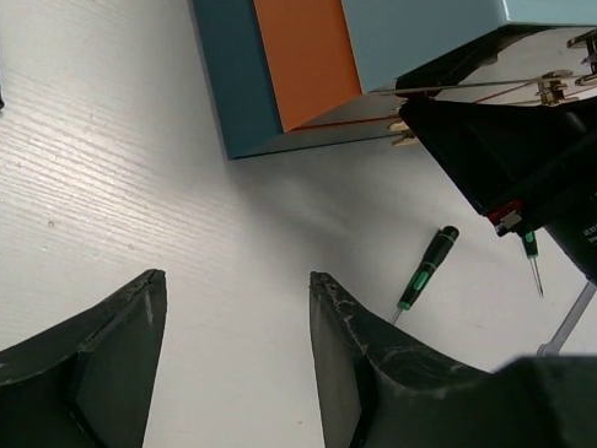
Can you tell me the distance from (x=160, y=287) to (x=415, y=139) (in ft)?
1.272

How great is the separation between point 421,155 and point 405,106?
0.216 meters

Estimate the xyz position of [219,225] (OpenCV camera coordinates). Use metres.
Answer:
(-0.060, 0.001, 0.364)

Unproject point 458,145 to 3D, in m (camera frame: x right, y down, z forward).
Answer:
(0.089, -0.044, 0.279)

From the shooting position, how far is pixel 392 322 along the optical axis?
1.478ft

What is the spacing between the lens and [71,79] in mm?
314

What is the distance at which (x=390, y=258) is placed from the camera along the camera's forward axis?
0.457 meters

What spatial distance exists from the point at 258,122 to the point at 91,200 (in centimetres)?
12.5

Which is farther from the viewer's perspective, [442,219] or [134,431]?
[442,219]

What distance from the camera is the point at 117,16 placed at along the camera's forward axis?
0.336 meters

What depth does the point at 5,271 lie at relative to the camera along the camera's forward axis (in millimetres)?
279

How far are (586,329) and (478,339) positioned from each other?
0.206 m

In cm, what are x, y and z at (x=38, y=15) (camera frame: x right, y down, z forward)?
(-17.3, -14.0, 30.6)

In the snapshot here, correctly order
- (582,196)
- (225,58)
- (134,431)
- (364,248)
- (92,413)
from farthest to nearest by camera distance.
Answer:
(364,248) → (225,58) → (582,196) → (134,431) → (92,413)

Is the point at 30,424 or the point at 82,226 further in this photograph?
the point at 82,226

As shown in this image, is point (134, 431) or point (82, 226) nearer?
point (134, 431)

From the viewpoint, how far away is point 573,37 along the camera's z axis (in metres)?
0.227

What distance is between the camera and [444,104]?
0.279 meters

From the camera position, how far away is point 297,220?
0.405m

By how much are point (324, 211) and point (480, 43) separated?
23.4 cm

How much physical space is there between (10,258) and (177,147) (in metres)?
0.137

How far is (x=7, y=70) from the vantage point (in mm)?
292

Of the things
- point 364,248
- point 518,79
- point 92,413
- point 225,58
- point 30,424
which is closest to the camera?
point 30,424
